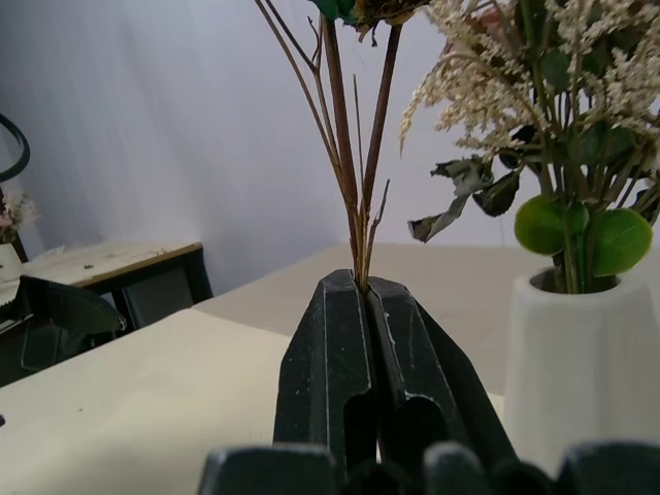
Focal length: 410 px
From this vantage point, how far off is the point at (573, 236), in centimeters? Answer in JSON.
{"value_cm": 19.2}
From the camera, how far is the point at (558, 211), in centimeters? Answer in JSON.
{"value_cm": 19.1}
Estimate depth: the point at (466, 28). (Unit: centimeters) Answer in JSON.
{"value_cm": 16.9}
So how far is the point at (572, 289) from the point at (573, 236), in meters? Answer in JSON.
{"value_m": 0.027}
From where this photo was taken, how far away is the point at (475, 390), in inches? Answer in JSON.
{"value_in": 2.5}
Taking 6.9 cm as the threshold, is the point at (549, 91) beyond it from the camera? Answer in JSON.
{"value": true}
